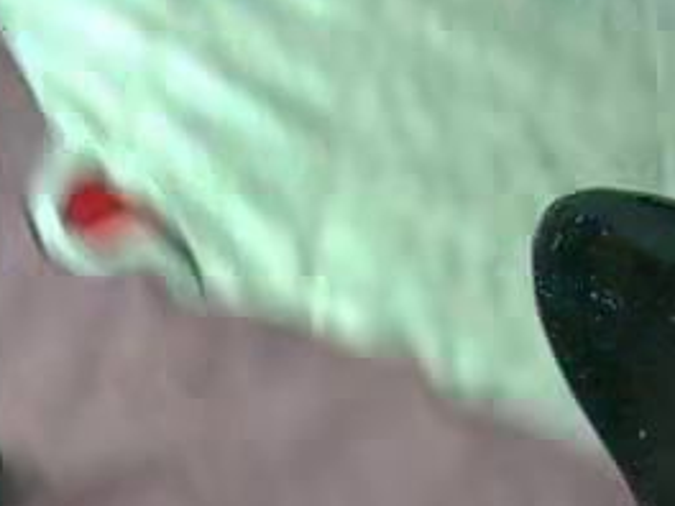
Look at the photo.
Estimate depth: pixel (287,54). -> 373 millimetres
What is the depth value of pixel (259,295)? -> 279 millimetres
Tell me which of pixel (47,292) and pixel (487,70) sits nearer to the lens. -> pixel (47,292)
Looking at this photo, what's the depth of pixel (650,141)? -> 296 millimetres
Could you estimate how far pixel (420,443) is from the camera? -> 234 millimetres
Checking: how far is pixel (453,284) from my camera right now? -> 269 millimetres
